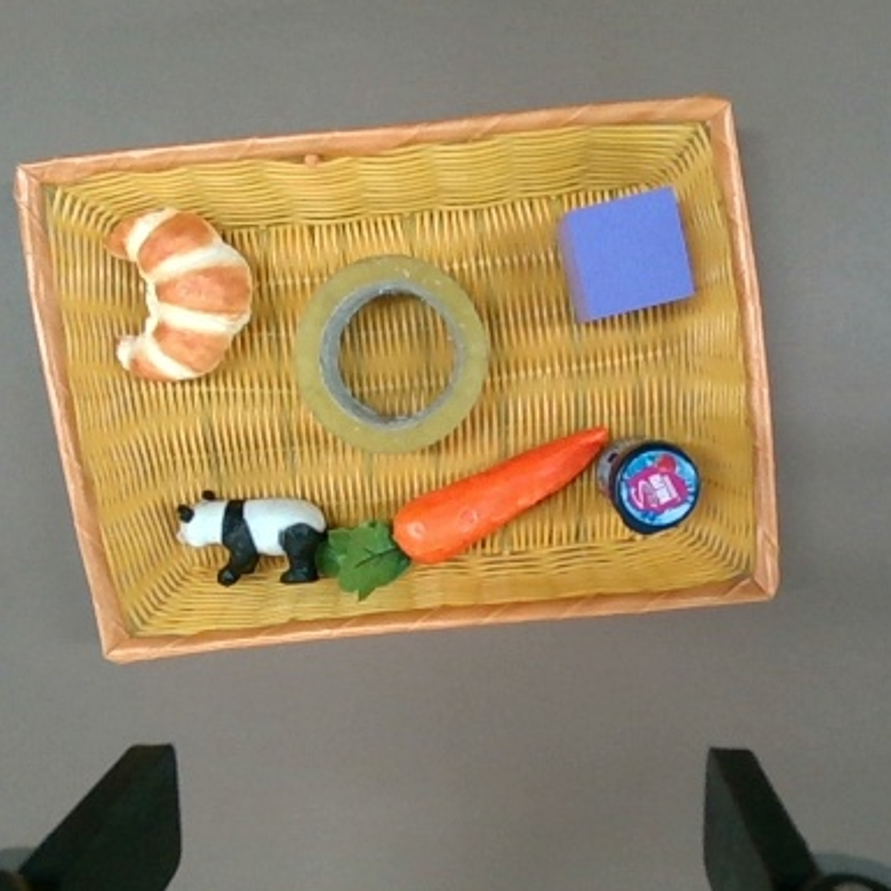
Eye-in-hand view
**If the image were rotated by 180 degrees, would the carrot at (452, 517) lie to the left or right of the croissant at (200, 281)?**
left

**If someone said the croissant at (200, 281) is to the right of the carrot at (452, 517) in this photo, would they be right?**
no

